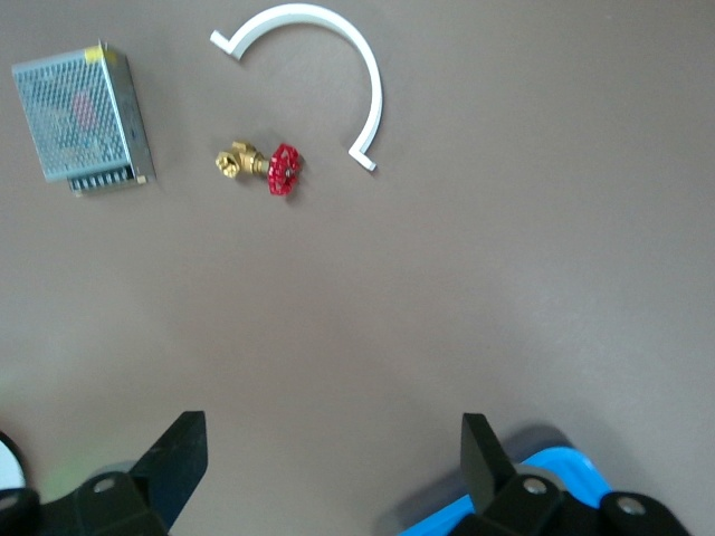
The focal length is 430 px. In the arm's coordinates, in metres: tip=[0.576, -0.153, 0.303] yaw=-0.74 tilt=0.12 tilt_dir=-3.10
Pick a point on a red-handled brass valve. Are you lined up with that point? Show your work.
Red-handled brass valve: pixel (258, 169)
Going straight down, the gripper lands at: (376, 281)
Error right in the picture ≈ -0.114 m
Error up in the picture ≈ 0.118 m
Picture right, in the arm's axes = (cos(yaw), sin(yaw)) = (cos(-0.74), sin(-0.74)) = (0.738, -0.674)
Picture up, in the arm's axes = (-sin(yaw), cos(yaw)) = (0.674, 0.738)
Move = error right · picture right + error up · picture up = -0.114 · (0.738, -0.674) + 0.118 · (0.674, 0.738) = (-0.005, 0.164) m
Goal = tip + move = (0.576, -0.153) + (-0.005, 0.164) = (0.571, 0.011) m
Distance to move = √((-0.005)² + 0.164²) = 0.164 m
Lined up (within 0.02 m)? 0.164 ≥ 0.02, so no
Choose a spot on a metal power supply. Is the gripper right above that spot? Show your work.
Metal power supply: pixel (84, 118)
Going straight down, the gripper lands at: (376, 281)
Error right in the picture ≈ -0.289 m
Error up in the picture ≈ 0.171 m
Picture right, in the arm's axes = (cos(yaw), sin(yaw)) = (cos(-0.74), sin(-0.74)) = (0.738, -0.674)
Picture up, in the arm's axes = (-sin(yaw), cos(yaw)) = (0.674, 0.738)
Move = error right · picture right + error up · picture up = -0.289 · (0.738, -0.674) + 0.171 · (0.674, 0.738) = (-0.098, 0.321) m
Goal = tip + move = (0.576, -0.153) + (-0.098, 0.321) = (0.478, 0.168) m
Distance to move = √((-0.098)² + 0.321²) = 0.336 m
Lined up (within 0.02 m)? 0.336 ≥ 0.02, so no
